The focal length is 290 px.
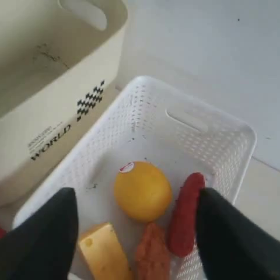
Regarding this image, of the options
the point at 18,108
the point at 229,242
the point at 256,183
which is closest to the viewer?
the point at 229,242

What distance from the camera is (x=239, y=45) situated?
291 mm

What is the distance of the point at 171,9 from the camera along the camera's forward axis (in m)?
0.300

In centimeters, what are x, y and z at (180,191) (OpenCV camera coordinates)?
(4.4, 5.7, 32.1)

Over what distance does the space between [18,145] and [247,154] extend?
8.29 inches

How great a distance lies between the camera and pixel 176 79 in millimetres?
359

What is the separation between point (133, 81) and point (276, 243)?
25.4 centimetres

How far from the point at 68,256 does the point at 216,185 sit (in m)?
0.263

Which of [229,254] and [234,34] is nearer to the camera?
[229,254]

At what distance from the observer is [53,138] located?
0.942ft

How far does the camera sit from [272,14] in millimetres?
255

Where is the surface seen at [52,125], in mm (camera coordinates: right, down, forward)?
(-82, -14, 267)

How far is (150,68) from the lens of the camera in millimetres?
369

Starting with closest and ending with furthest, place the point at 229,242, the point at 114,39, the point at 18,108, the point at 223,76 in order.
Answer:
the point at 229,242 → the point at 18,108 → the point at 114,39 → the point at 223,76

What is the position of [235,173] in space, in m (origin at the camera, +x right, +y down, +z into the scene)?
(0.092, 0.031, 0.279)

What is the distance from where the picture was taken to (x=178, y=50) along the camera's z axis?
330mm

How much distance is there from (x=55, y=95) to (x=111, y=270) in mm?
162

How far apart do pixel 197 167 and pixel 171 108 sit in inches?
3.37

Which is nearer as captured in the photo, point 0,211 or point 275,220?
point 0,211

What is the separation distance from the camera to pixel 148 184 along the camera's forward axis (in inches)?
11.14

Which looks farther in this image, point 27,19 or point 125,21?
point 27,19

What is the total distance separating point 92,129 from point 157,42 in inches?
5.53

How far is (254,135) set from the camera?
29.5 cm
